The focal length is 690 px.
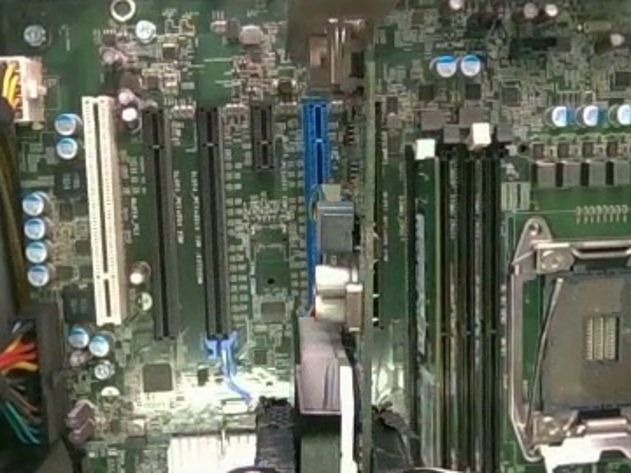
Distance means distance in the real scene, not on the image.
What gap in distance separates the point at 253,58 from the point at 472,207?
10.4 cm

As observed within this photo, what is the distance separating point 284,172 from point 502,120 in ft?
0.29

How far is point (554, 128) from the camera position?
10.86 inches

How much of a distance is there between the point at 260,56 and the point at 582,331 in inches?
6.77

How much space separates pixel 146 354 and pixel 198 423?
0.04 m

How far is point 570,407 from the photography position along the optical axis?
29.1 cm

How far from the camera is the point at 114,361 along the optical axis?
27.6 cm

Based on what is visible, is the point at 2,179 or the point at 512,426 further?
the point at 512,426

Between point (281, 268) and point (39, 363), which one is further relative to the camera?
point (281, 268)

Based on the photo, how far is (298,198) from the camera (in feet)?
0.89

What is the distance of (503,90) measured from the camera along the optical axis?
10.69 inches

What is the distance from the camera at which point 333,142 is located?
0.27m

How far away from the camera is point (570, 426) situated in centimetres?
29.0

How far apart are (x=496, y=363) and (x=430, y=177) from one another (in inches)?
3.24

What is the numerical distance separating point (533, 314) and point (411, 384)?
58 mm

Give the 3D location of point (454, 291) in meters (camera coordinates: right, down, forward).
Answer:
(0.056, 0.022, 0.281)

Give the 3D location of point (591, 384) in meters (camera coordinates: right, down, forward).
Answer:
(0.114, 0.061, 0.291)

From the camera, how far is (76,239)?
0.27 meters

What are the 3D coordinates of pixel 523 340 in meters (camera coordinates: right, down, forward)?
(0.085, 0.043, 0.287)

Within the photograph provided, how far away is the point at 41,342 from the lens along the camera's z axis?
9.78 inches
